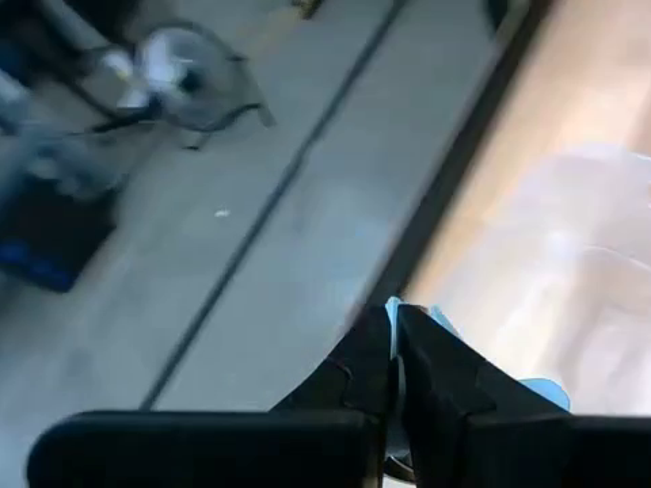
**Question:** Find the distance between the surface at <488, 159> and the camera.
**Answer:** 33.1cm

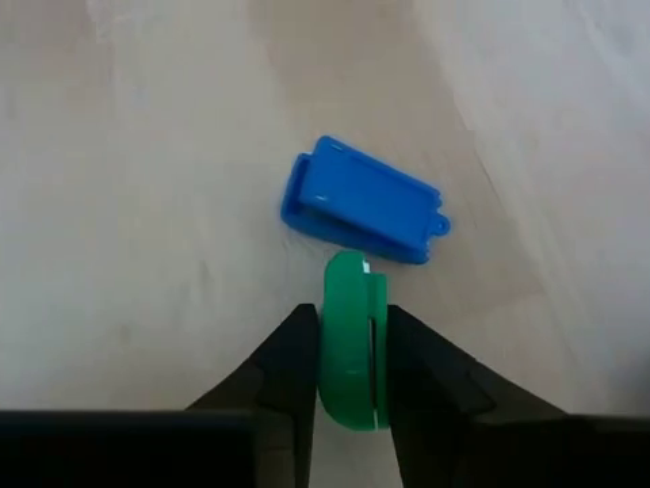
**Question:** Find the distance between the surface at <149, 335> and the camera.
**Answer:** 11.0cm

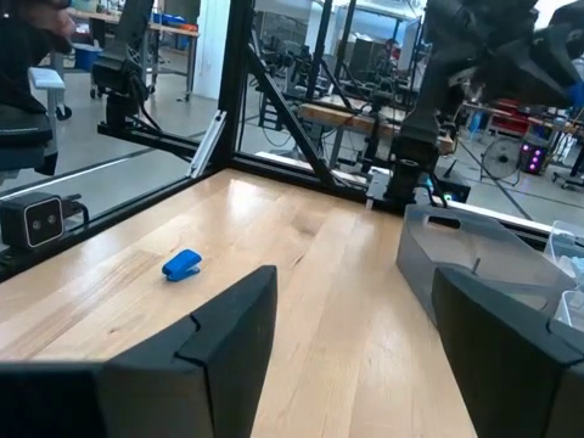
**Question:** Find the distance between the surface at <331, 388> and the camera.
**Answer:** 31.5cm

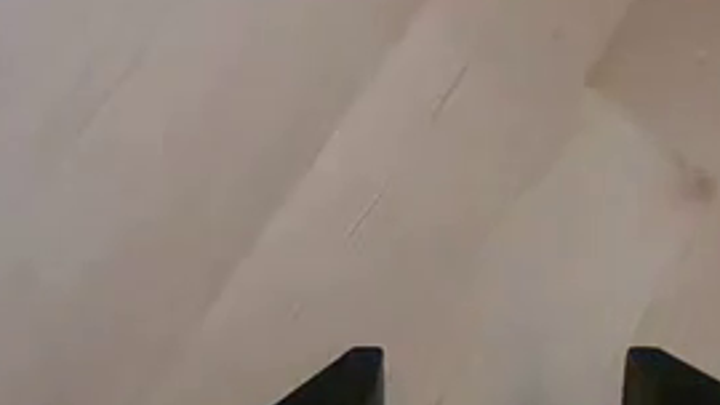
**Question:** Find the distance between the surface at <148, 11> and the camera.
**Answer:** 20.9cm

